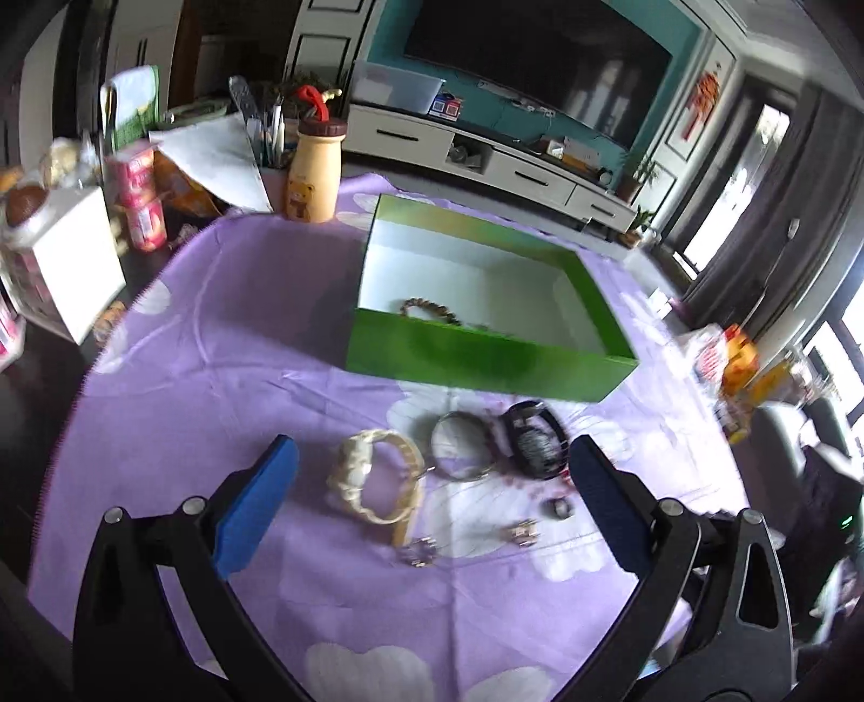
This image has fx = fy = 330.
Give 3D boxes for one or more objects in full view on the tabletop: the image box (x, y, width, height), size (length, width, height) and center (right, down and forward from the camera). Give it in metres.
ring: [328, 429, 99, 118], [0.065, 0.059, 0.039], [-0.033, 0.084, 0.200] m

